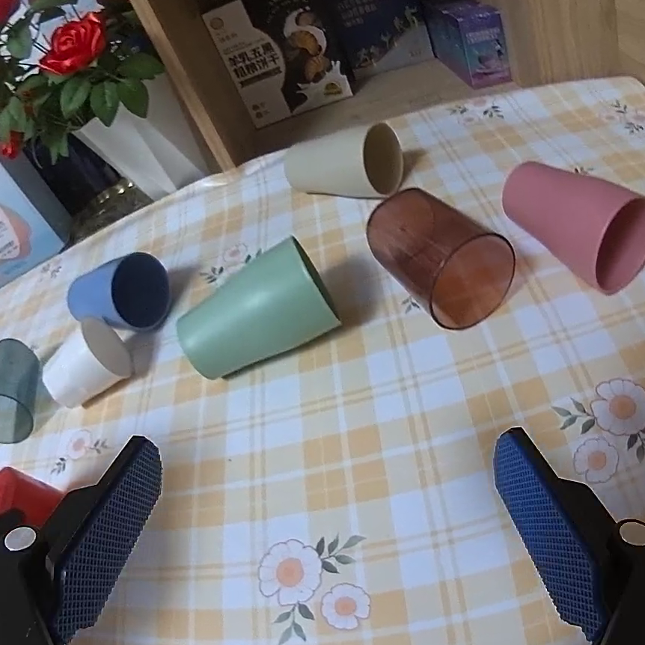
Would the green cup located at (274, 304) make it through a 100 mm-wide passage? yep
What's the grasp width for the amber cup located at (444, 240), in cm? Somewhere near 6.3 cm.
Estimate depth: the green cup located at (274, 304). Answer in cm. Around 30.0 cm.
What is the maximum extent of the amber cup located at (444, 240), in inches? Around 4.2 in, longest side.
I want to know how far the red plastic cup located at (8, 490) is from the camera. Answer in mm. Roughly 247 mm.
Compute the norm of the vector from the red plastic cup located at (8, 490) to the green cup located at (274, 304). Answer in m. approx 0.228 m
